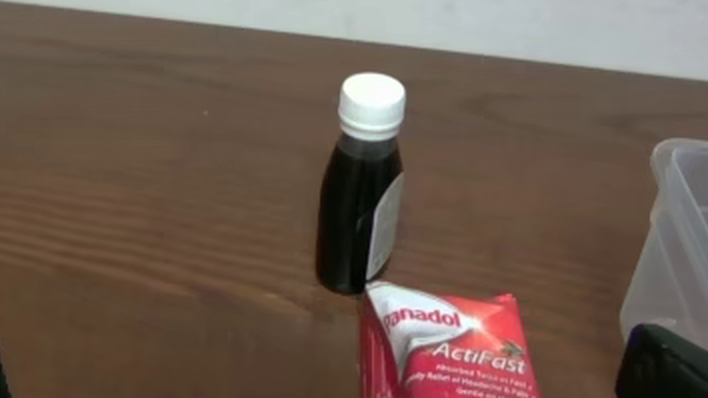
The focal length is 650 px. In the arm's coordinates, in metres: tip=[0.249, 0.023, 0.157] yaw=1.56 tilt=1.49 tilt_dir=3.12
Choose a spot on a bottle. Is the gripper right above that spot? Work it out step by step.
Bottle: at (361, 195)
Where the gripper would land: below the picture
Error right in the picture ≈ 0.039 m
Error up in the picture ≈ 0.187 m
Picture right, in the arm's axes = (cos(yaw), sin(yaw)) = (cos(1.56), sin(1.56)) = (0.011, 1.000)
Picture up, in the arm's axes = (-sin(yaw), cos(yaw)) = (-1.000, 0.011)
Move = error right × picture right + error up × picture up = 0.039 × (0.011, 1.000) + 0.187 × (-1.000, 0.011) = (-0.187, 0.041) m
Target = tip + move = (0.249, 0.023) + (-0.187, 0.041) = (0.062, 0.064) m
Distance to move = √((-0.187)² + 0.041²) = 0.191 m
Lined up (within 0.02 m)? 0.191 ≥ 0.02, so no
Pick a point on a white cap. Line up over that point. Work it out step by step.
White cap: at (375, 95)
Where the gripper would land: below the picture
Error right in the picture ≈ 0.040 m
Error up in the picture ≈ 0.197 m
Picture right, in the arm's axes = (cos(yaw), sin(yaw)) = (cos(1.56), sin(1.56)) = (0.011, 1.000)
Picture up, in the arm's axes = (-sin(yaw), cos(yaw)) = (-1.000, 0.011)
Move = error right × picture right + error up × picture up = 0.040 × (0.011, 1.000) + 0.197 × (-1.000, 0.011) = (-0.197, 0.042) m
Target = tip + move = (0.249, 0.023) + (-0.197, 0.042) = (0.052, 0.065) m
Distance to move = √((-0.197)² + 0.042²) = 0.201 m
Lined up to begin with (within 0.02 m)? 0.201 ≥ 0.02, so no
